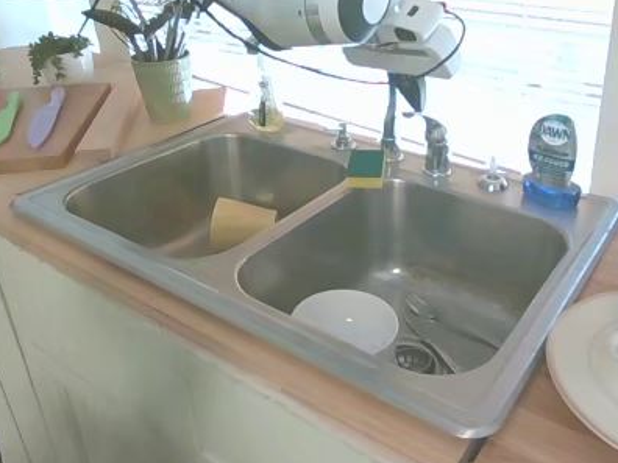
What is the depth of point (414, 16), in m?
0.822
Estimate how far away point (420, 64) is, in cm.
87.3
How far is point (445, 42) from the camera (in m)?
0.836
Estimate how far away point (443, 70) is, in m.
0.848
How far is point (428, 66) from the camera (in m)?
0.865
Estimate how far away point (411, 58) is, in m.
0.875
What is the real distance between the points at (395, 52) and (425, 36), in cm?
8.5
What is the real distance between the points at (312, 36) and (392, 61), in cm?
18.5
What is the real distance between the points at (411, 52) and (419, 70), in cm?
3.2
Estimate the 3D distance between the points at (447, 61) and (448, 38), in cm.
3.2
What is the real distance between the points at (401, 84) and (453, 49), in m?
0.128
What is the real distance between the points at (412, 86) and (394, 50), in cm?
7.4
